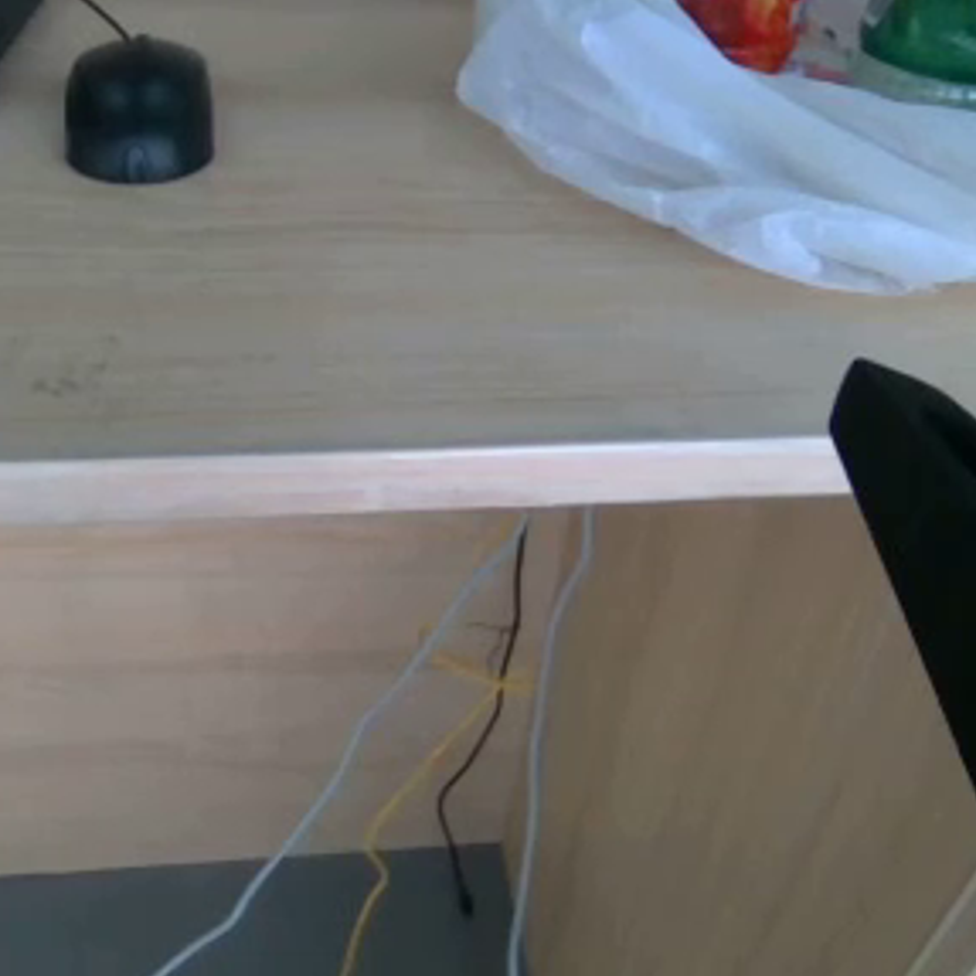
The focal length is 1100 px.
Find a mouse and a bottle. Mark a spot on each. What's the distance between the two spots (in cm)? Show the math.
Mouse: pixel (137, 93), depth ≈ 36.3 cm
Bottle: pixel (967, 15), depth ≈ 40.5 cm
Difference in the image plane ≈ 30.4 cm
Depth difference = 40.5 − 36.3 = 4.2 cm
Total distance = √(difference in the image plane² + depth difference²) = √(30.4² + 4.2²) = 30.7 cm
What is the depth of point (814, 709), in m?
0.541
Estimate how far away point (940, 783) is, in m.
0.450
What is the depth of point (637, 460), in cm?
25.3
